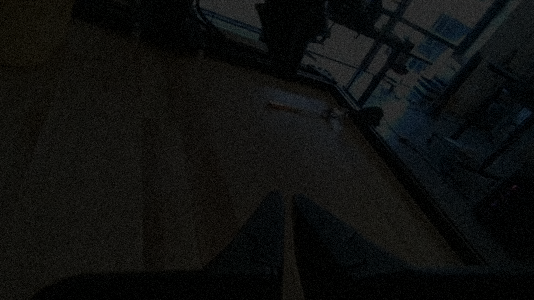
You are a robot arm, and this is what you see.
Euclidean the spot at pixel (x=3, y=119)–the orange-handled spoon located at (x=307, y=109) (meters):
0.442
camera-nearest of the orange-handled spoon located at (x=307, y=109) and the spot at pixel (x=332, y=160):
spot at pixel (x=332, y=160)
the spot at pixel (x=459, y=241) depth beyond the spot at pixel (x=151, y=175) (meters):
0.132
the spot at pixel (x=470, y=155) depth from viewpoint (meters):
3.300
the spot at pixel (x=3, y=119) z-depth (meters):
0.270
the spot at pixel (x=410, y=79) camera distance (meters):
4.495
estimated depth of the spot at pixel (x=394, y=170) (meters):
0.534
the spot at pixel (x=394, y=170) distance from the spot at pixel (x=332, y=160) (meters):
0.133
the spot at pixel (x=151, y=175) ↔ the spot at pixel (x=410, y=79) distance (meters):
4.845
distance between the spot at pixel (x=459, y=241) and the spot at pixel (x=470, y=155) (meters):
3.447
